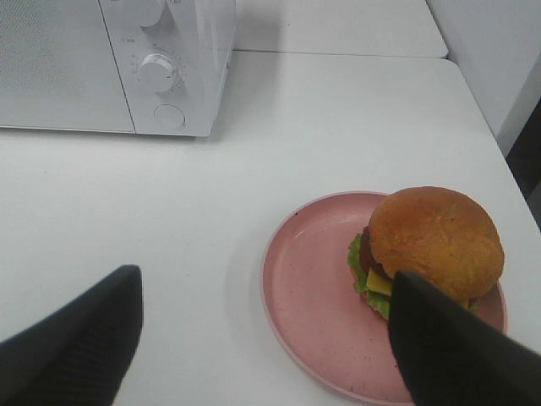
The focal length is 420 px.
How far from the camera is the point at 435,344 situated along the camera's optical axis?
9.7cm

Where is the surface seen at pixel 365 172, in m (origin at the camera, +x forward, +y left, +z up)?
(0.488, -0.109, 0.017)

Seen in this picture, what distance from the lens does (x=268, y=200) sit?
0.458 m

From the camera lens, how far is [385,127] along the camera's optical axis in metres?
0.548

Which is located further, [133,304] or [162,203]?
[162,203]

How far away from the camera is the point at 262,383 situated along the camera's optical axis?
326 mm

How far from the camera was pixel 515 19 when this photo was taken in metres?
0.512

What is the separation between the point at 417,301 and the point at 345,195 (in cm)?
32.9

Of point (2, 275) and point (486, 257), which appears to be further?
point (2, 275)

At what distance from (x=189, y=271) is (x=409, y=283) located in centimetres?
31.1

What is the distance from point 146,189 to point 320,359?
257mm

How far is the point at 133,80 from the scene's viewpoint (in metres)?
0.461

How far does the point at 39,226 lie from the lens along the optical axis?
434 mm

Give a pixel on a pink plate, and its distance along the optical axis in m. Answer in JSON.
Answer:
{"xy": [308, 271], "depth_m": 0.393}

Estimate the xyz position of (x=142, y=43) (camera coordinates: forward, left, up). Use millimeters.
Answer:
(429, 130, 145)

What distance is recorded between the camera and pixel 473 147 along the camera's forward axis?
1.709ft

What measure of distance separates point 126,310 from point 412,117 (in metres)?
0.526

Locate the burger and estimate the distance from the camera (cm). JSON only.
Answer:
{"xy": [435, 238], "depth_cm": 31.0}

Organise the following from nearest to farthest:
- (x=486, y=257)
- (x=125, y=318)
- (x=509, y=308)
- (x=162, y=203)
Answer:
(x=125, y=318), (x=486, y=257), (x=509, y=308), (x=162, y=203)
